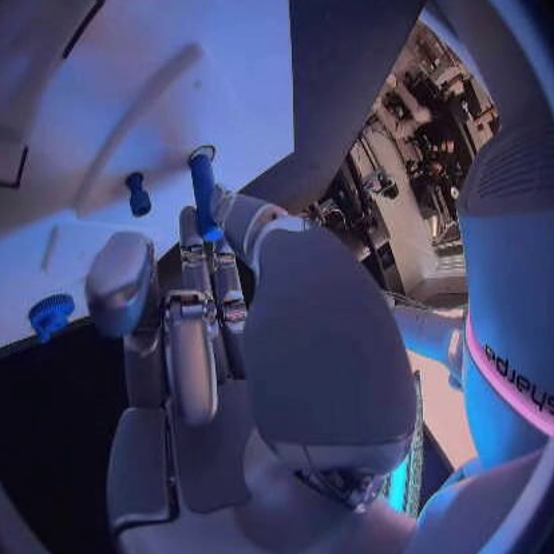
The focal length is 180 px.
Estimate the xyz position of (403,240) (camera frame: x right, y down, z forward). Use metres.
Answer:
(1.781, -0.399, 2.161)

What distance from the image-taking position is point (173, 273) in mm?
322

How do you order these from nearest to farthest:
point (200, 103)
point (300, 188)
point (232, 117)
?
1. point (200, 103)
2. point (232, 117)
3. point (300, 188)

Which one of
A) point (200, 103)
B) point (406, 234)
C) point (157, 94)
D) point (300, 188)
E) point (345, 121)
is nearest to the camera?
point (157, 94)

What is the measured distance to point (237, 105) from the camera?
0.097 m

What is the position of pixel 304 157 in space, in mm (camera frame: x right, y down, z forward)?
(43, -144, 246)

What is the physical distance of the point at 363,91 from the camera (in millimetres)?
158

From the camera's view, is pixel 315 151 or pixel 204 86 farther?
pixel 315 151

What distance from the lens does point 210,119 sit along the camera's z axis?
0.303 ft

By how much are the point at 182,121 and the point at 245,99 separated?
0.045 m

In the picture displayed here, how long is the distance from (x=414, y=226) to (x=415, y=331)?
2446 millimetres

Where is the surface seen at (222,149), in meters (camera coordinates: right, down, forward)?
(-0.042, -0.082, 0.125)

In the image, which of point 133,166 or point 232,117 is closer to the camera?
point 133,166

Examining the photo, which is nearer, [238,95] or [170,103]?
[170,103]

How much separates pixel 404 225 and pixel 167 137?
281.6 cm

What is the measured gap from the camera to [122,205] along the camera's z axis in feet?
0.310

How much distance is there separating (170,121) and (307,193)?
418 mm

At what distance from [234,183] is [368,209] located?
53.5cm

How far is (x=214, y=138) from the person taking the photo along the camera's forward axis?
0.109 m

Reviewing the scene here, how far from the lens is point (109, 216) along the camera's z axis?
0.300 feet

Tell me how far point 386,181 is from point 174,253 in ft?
5.183

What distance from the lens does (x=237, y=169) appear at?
0.551 ft

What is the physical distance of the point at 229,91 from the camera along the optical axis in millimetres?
84
